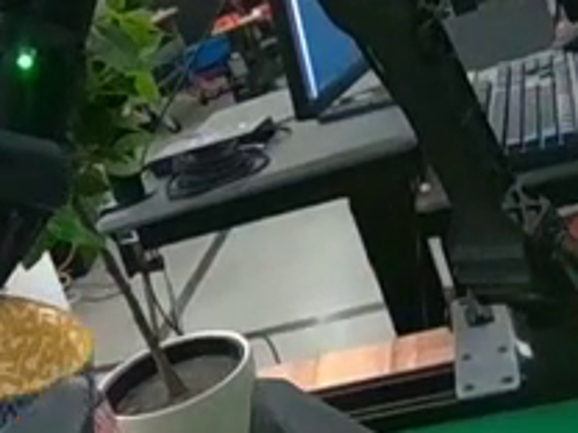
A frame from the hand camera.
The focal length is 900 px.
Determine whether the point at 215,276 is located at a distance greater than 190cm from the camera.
yes
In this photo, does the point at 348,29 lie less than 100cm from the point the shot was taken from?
yes
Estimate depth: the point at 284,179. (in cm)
It's about 122.4cm away.
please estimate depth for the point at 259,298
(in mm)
3498mm or so.
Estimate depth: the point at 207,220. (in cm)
The camera is 126.5cm from the point at 207,220.
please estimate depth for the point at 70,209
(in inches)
The point at 70,209 sits about 23.4in away.
